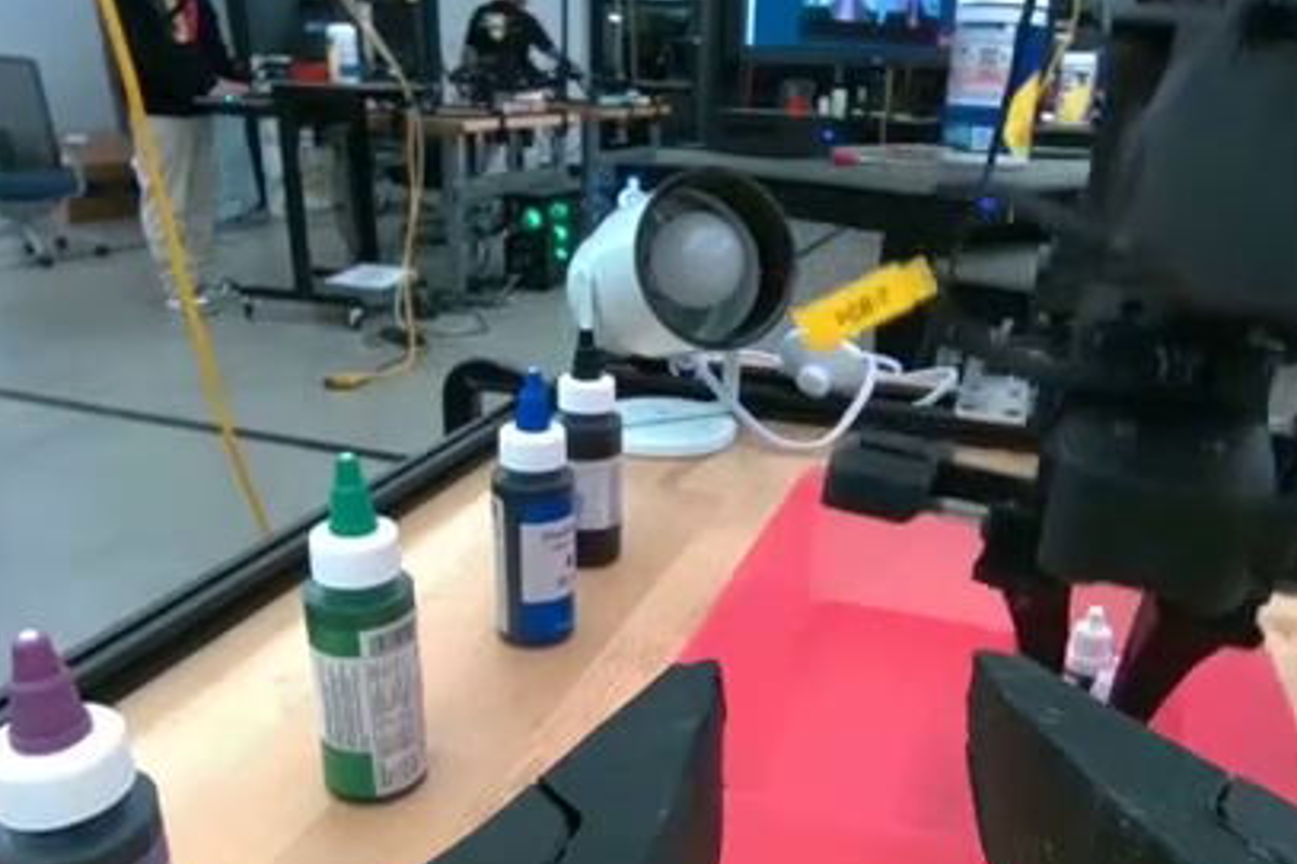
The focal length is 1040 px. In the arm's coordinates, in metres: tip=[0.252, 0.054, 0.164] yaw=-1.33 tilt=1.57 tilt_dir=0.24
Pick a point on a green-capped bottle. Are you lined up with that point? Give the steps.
Green-capped bottle: pixel (361, 588)
Spot straight below the gripper: below the image
Offset right in the image ≈ -0.125 m
Offset up in the image ≈ 0.193 m
Image right, in the arm's axes = (cos(yaw), sin(yaw)) = (cos(-1.33), sin(-1.33)) = (0.238, -0.971)
Image up, in the arm's axes = (-sin(yaw), cos(yaw)) = (0.971, 0.238)
Move = offset right * image right + offset up * image up = -0.125 * (0.238, -0.971) + 0.193 * (0.971, 0.238) = (0.158, 0.167) m
Target = tip + move = (0.252, 0.054) + (0.158, 0.167) = (0.410, 0.221) m
Length of the move = sqrt(0.158^2 + 0.167^2) = 0.230 m
Lined up (within 0.02 m)? 0.230 >= 0.02, so no
